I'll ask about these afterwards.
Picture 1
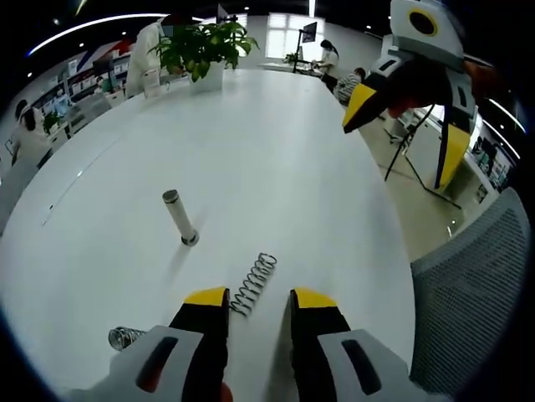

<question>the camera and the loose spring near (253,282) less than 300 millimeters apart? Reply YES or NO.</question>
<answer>YES</answer>
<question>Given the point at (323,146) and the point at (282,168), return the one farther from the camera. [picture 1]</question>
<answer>the point at (323,146)</answer>
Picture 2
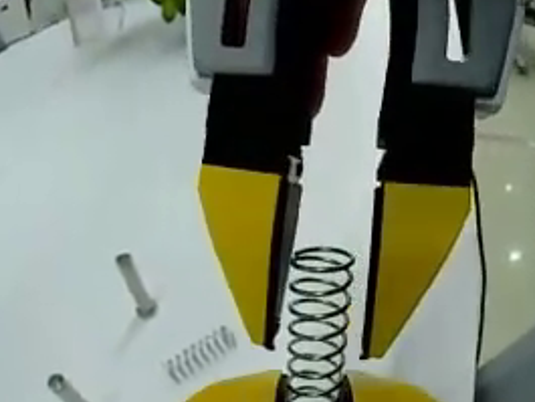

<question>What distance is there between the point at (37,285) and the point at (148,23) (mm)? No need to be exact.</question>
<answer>846 millimeters</answer>
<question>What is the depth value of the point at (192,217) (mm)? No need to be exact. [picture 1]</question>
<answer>170 millimeters</answer>
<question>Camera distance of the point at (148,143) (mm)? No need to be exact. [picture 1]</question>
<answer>274 millimeters</answer>
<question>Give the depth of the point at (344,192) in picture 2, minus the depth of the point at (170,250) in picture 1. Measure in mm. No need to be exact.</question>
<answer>258 millimeters</answer>
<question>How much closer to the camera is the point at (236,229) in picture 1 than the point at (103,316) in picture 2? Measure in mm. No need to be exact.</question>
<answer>146 millimeters</answer>
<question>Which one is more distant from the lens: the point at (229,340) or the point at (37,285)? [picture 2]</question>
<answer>the point at (37,285)</answer>
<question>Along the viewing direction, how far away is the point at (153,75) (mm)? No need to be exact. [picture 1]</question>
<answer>512 millimeters</answer>
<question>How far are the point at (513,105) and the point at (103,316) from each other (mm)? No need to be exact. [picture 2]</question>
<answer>2502 millimeters</answer>
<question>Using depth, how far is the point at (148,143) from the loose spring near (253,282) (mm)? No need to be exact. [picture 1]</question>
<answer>318 millimeters</answer>
